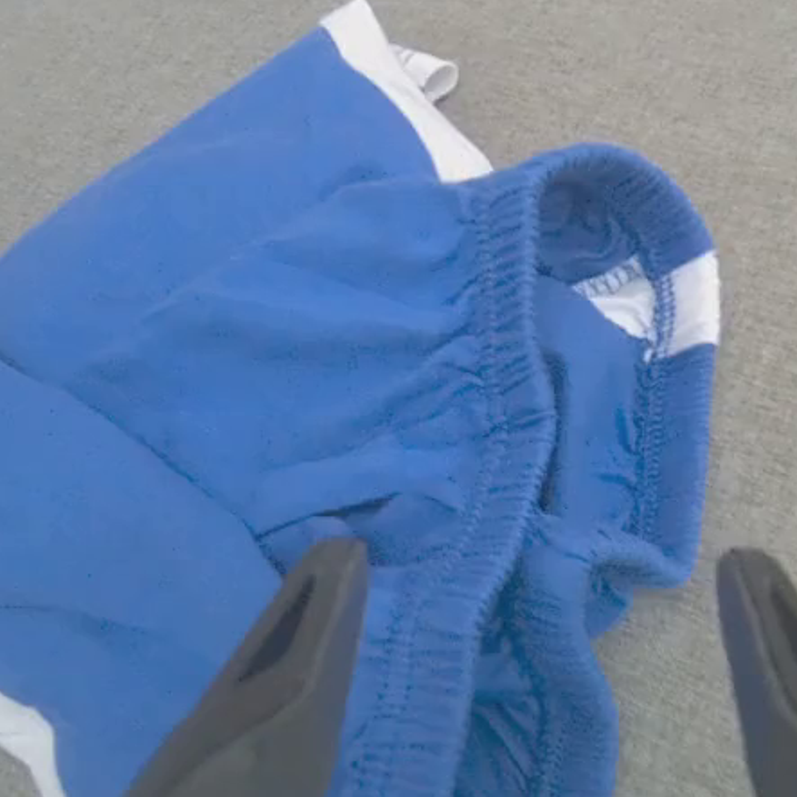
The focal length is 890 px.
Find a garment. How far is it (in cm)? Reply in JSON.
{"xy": [331, 331], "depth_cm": 18.4}
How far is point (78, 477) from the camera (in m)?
0.186
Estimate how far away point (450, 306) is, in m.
0.184
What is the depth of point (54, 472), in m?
0.187
